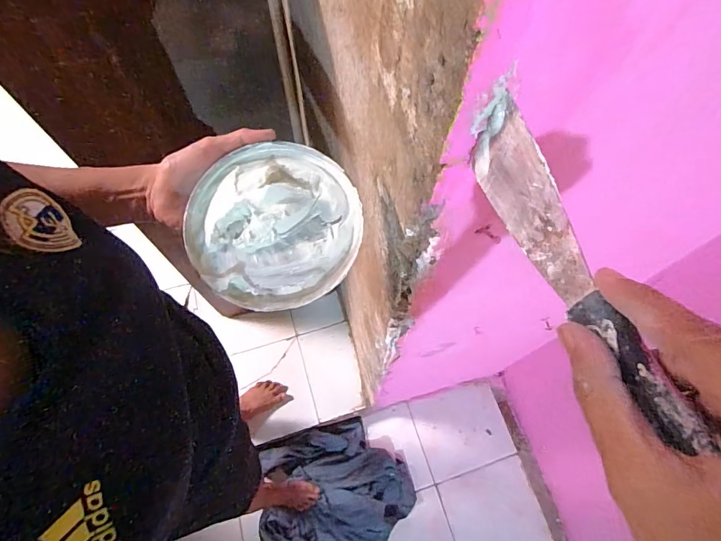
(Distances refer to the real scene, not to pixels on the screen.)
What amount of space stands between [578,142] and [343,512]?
4.351 ft

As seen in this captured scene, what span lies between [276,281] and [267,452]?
3.739ft

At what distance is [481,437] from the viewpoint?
4.623ft

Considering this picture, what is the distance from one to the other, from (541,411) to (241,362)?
3.373 feet

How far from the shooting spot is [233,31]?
0.610 metres

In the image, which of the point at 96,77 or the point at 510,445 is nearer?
the point at 96,77

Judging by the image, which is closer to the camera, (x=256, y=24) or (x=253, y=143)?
(x=253, y=143)

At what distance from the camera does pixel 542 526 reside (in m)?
1.266

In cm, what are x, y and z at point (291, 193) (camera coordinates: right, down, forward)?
(-5.9, -6.7, 35.7)

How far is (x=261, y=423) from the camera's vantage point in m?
1.301

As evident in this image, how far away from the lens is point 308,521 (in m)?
1.263

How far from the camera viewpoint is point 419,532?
134.1cm

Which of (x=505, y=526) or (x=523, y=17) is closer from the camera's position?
(x=523, y=17)

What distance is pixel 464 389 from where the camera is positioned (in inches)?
58.21

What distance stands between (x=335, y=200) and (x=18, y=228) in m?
0.218

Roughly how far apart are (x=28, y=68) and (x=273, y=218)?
48.7 cm

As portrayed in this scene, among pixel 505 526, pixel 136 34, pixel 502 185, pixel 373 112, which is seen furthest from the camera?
pixel 505 526

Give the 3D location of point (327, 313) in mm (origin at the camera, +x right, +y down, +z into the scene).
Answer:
(-118, 155, 1479)

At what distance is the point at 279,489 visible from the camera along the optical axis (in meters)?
1.287

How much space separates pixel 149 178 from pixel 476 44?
1.052ft

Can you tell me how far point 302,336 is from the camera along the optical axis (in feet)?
4.755

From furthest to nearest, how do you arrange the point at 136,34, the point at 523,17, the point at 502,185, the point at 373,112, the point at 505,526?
the point at 505,526
the point at 136,34
the point at 373,112
the point at 502,185
the point at 523,17

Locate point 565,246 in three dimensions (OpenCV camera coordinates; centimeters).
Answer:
(8.9, -1.1, 17.3)
